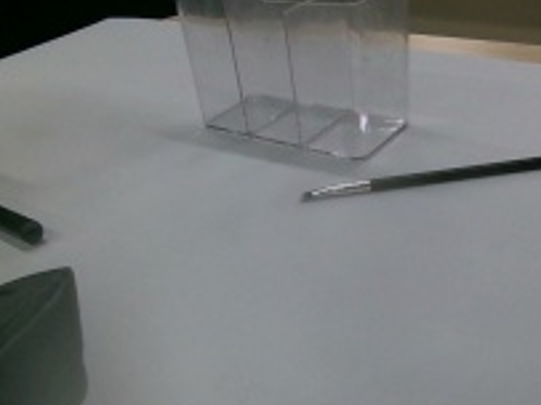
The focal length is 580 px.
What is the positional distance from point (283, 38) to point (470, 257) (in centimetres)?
15.3

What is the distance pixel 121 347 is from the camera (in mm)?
227

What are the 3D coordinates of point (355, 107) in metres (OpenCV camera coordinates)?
(0.046, -0.049, 0.308)

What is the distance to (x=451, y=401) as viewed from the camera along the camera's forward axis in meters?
0.18

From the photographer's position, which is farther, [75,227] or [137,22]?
[137,22]

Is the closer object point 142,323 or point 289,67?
point 142,323

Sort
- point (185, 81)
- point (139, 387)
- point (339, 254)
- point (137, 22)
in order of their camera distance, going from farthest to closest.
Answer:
point (137, 22)
point (185, 81)
point (339, 254)
point (139, 387)

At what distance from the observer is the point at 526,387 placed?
179mm

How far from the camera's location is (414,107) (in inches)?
14.78

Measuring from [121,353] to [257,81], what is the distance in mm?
182

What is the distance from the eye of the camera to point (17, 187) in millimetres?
360

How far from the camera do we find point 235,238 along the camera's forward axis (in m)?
0.28

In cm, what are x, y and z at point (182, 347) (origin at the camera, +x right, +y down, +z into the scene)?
(-3.3, 5.6, 22.1)

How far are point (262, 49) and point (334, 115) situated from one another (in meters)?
0.05

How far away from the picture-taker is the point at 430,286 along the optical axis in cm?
22.9

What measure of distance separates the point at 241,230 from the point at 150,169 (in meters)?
0.10

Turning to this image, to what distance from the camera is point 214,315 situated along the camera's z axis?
233 millimetres

